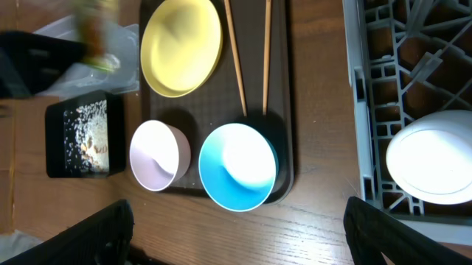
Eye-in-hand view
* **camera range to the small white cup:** 0.449 meters.
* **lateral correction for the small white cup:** Left.
